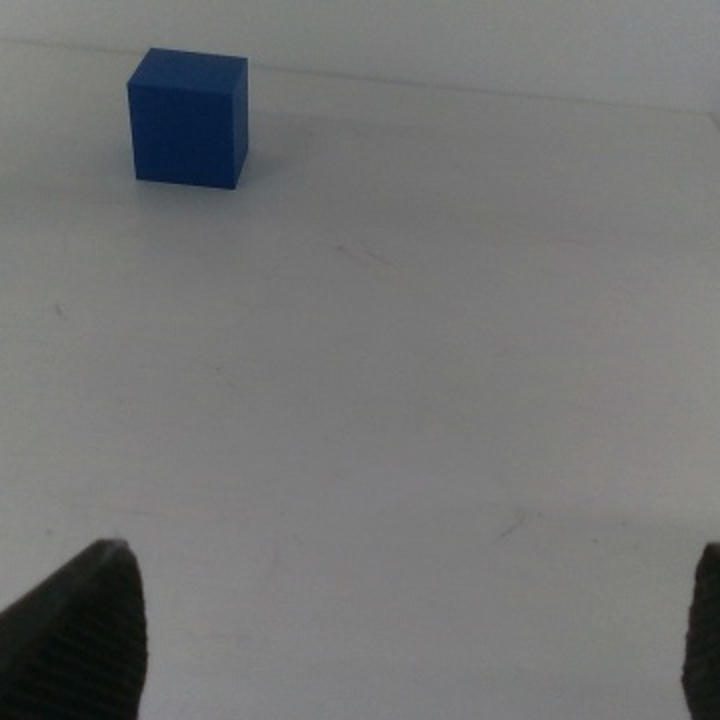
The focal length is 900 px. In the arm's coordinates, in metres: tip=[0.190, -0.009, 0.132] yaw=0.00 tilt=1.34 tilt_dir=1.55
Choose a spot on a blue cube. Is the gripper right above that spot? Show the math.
Blue cube: at (187, 119)
Spot straight below the gripper: below the image
Error right in the image ≈ -0.095 m
Error up in the image ≈ 0.358 m
Image right, in the arm's axes = (cos(yaw), sin(yaw)) = (cos(0.00), sin(0.00)) = (1.000, 0.000)
Image up, in the arm's axes = (-sin(yaw), cos(yaw)) = (0.000, 1.000)
Move = error right * image right + error up * image up = -0.095 * (1.000, 0.000) + 0.358 * (0.000, 1.000) = (-0.095, 0.358) m
Goal = tip + move = (0.190, -0.009) + (-0.095, 0.358) = (0.095, 0.349) m
Distance to move = sqrt((-0.095)^2 + 0.358^2) = 0.370 m
Lined up (within 0.02 m)? 0.370 >= 0.02, so no
